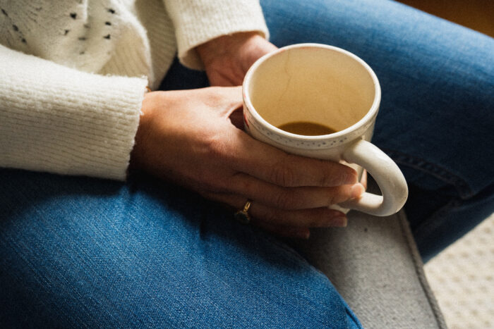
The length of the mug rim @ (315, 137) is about 82 mm.
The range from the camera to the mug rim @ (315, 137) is 304 mm.
